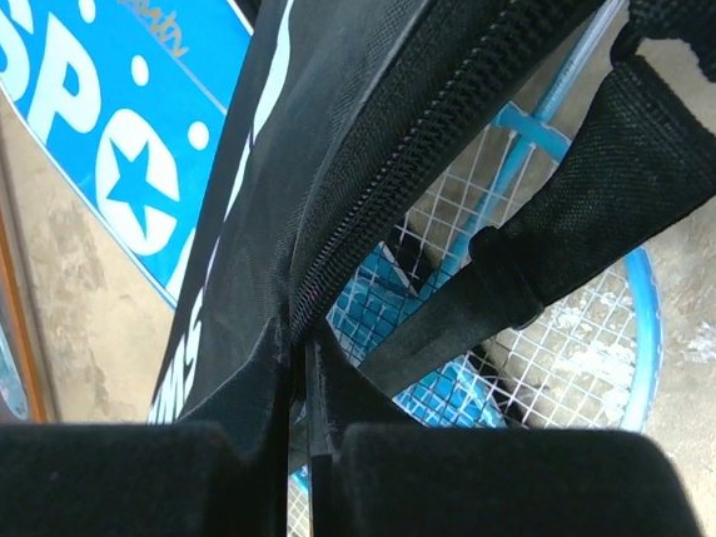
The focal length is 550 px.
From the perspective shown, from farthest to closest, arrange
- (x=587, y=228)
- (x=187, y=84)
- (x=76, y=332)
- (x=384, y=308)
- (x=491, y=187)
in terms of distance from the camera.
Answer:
(x=76, y=332), (x=187, y=84), (x=384, y=308), (x=491, y=187), (x=587, y=228)

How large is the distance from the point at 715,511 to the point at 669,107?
0.623 ft

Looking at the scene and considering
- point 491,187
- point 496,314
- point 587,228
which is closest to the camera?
point 587,228

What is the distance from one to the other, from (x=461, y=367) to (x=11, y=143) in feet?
1.53

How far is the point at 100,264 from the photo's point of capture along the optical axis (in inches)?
17.78

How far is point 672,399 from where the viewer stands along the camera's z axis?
8.80 inches

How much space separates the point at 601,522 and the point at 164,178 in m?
0.35

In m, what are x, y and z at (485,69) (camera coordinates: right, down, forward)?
(0.020, -0.032, 0.090)

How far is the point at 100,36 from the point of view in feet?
1.11

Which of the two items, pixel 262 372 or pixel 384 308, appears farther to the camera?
pixel 384 308

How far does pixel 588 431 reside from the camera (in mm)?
36

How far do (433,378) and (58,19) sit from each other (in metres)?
0.35

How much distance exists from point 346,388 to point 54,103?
406 mm

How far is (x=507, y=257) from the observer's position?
15.5cm

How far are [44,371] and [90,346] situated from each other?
0.13 metres

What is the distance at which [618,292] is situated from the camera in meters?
0.22

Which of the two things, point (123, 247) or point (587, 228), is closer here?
point (587, 228)

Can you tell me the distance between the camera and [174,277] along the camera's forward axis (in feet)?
1.23

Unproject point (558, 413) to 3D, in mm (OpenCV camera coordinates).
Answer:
(89, 65, 252)

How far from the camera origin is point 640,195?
0.396 ft

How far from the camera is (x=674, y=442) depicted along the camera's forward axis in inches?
8.98

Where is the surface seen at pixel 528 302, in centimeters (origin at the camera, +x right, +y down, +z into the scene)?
(4.6, 0.9, 15.2)

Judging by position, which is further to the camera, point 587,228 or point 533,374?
point 533,374
